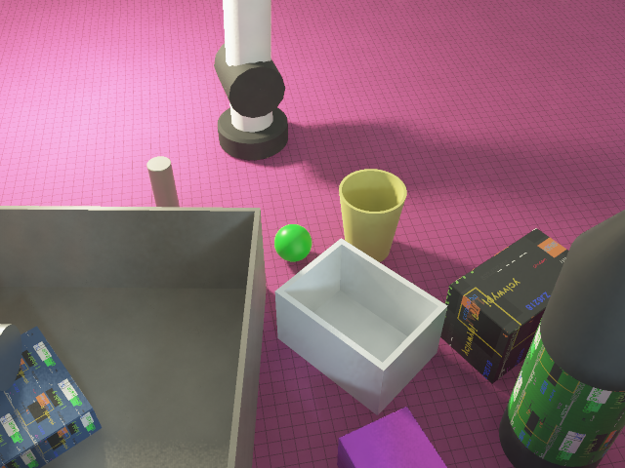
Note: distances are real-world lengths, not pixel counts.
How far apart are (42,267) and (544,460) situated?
52.8 cm

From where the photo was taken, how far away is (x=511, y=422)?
56.7 centimetres

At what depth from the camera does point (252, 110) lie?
836 mm

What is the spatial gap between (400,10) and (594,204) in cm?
55.4

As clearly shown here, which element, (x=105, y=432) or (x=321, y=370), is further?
(x=321, y=370)

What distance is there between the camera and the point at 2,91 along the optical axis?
3.302 ft

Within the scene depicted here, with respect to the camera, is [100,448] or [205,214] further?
[205,214]

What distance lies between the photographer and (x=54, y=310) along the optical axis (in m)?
0.703

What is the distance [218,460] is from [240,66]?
460mm

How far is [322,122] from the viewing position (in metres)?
0.949

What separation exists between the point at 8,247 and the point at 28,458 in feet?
0.743

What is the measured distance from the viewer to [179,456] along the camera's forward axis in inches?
23.11

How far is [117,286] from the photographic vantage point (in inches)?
28.51

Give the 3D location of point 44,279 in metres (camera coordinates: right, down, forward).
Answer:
(-0.292, 0.049, 0.717)

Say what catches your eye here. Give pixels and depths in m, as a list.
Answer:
- ball (293, 243): 0.727 m
- cup (371, 198): 0.755 m

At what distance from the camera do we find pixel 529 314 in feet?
1.970

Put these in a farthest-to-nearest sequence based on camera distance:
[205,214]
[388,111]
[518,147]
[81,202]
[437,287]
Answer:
[388,111] > [518,147] > [81,202] > [437,287] > [205,214]

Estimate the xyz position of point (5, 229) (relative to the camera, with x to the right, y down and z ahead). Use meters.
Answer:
(-0.309, -0.004, 0.664)
